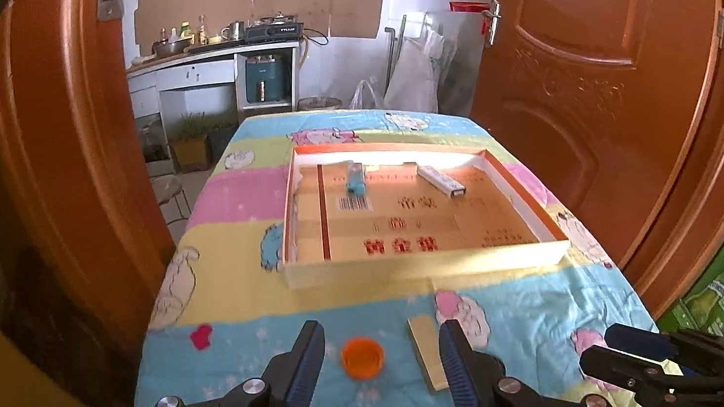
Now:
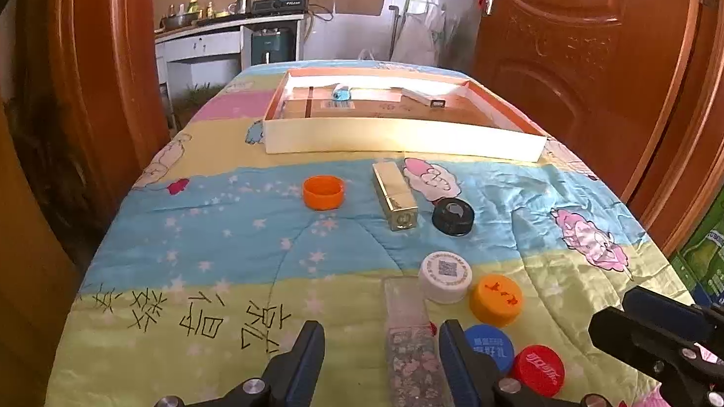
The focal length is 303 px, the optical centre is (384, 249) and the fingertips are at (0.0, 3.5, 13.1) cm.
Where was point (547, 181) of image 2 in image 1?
[567, 291]
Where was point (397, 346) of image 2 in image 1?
out of view
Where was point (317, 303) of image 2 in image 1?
out of view
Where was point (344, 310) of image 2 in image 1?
out of view
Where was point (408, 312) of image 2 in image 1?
out of view
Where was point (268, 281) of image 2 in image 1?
out of view
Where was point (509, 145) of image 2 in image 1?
[534, 255]
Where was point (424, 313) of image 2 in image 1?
out of view
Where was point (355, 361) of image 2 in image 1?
out of view
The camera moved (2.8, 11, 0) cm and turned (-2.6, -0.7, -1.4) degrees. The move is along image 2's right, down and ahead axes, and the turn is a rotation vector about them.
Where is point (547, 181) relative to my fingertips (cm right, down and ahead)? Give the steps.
In image 1: (567, 291)
Lens distortion: too large to triangulate
Estimated depth ≈ 28.5 cm
Right of the camera ≈ 17.5 cm
Down from the camera ≈ -7.3 cm
Offset = (right, down, depth) − fingertips = (17.5, -7.3, 28.5) − (0.0, 3.5, 13.1) = (17.5, -10.8, 15.4) cm
Is that point where the fingertips would close? no
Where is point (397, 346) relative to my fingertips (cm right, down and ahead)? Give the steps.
In image 1: out of view, so can't triangulate
Estimated depth ≈ 12.6 cm
Right of the camera ≈ 0.6 cm
Down from the camera ≈ 4.2 cm
Offset = (right, down, depth) − fingertips = (0.6, 4.2, 12.6) − (0.0, 3.5, 13.1) = (0.6, 0.7, -0.5) cm
Is that point where the fingertips would close? yes
